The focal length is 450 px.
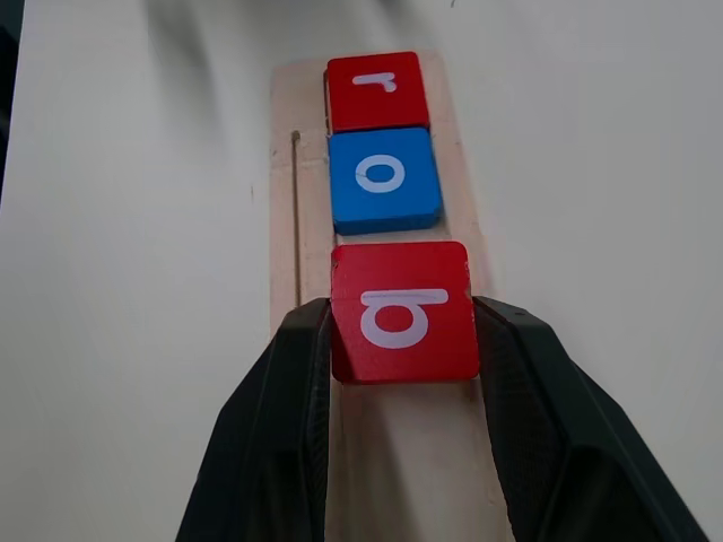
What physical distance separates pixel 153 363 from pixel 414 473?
69mm

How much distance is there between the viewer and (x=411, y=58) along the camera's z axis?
13.1 cm

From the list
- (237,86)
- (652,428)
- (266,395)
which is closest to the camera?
(266,395)

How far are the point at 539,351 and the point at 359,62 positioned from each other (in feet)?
0.329

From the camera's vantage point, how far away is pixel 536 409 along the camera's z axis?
64mm

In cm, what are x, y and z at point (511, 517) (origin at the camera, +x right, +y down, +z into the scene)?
(2.7, 4.3, 7.6)

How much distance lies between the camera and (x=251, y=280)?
0.118 m

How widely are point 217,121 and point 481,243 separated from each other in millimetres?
88

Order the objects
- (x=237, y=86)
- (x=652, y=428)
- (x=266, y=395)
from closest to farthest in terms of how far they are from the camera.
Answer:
(x=266, y=395), (x=652, y=428), (x=237, y=86)

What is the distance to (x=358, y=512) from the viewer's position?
0.313 ft

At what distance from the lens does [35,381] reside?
0.363ft

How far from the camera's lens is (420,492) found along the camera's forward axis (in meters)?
0.097

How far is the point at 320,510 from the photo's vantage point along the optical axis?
0.070 m

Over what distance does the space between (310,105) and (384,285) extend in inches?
2.56

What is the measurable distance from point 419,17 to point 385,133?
0.058 m

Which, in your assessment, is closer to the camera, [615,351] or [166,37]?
[615,351]

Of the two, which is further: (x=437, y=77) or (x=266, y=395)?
(x=437, y=77)

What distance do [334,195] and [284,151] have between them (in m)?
0.024

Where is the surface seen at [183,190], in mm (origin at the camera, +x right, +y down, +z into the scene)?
(-50, -23, 129)

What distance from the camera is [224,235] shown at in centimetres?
12.3

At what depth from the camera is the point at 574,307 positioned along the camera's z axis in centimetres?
11.4

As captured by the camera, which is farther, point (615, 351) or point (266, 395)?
point (615, 351)

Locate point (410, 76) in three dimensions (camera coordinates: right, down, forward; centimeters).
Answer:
(1.6, -5.6, 12.8)
